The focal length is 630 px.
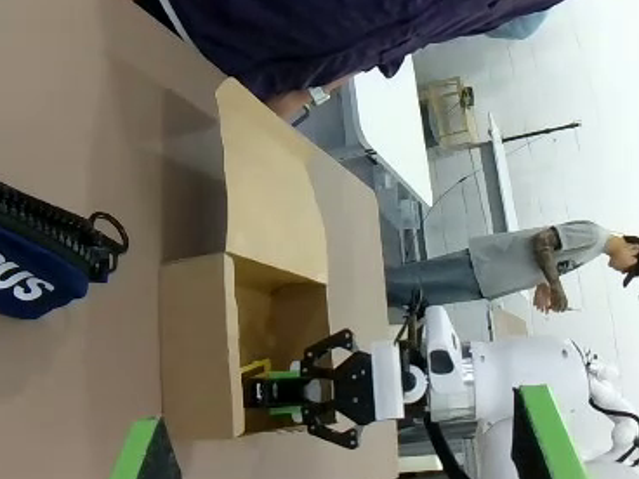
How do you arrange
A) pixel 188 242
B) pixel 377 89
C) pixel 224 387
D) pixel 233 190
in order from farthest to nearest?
pixel 377 89 > pixel 188 242 > pixel 233 190 > pixel 224 387

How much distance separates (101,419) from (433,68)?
4675 millimetres

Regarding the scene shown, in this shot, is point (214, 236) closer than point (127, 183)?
No

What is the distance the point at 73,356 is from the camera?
1.670ft

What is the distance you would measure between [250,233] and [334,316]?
0.40m

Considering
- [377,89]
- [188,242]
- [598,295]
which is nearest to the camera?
[188,242]

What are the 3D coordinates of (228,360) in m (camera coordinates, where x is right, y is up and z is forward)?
(-0.086, -0.114, 0.584)

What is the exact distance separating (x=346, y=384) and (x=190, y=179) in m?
0.29

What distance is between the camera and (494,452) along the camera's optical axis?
0.67 m

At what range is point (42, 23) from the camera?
1.726ft

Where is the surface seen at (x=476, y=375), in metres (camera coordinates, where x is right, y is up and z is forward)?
(0.165, -0.144, 0.638)

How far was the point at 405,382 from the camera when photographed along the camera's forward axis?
2.038ft

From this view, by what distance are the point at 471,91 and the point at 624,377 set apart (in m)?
2.36

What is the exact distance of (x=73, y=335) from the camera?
51.5 centimetres

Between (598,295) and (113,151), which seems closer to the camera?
(113,151)

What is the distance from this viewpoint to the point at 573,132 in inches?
163.48

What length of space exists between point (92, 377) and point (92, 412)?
0.03 metres

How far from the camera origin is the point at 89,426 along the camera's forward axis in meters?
0.51

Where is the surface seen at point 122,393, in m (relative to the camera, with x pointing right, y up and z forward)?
(-0.184, -0.143, 0.557)

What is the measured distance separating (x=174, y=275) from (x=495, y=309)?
82.88 inches

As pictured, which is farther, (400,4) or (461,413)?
(400,4)

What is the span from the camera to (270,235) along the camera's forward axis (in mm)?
696

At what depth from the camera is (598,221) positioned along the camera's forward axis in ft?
12.91
